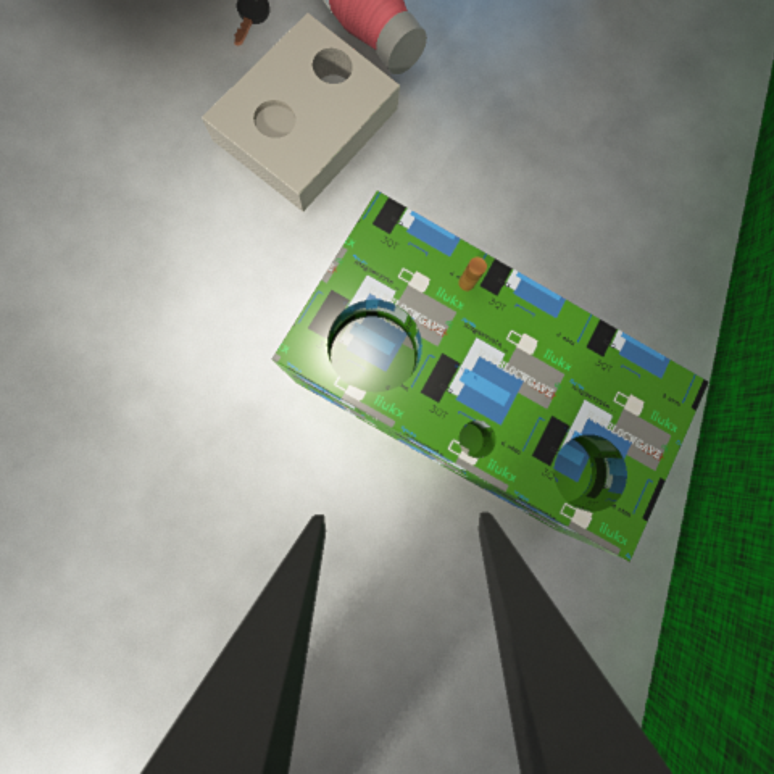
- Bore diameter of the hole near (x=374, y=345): 1.7 in
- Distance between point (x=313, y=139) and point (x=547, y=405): 8.2 in
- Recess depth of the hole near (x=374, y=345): 1.1 in
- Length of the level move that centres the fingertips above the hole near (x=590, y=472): 3.7 in
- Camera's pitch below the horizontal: 82 degrees
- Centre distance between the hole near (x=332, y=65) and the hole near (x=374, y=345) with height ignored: 7.5 in
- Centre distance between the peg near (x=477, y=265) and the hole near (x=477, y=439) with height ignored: 2.9 in
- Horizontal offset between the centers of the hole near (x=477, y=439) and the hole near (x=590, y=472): 2.1 in
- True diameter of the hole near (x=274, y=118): 1.0 in
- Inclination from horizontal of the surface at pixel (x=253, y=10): 2 degrees
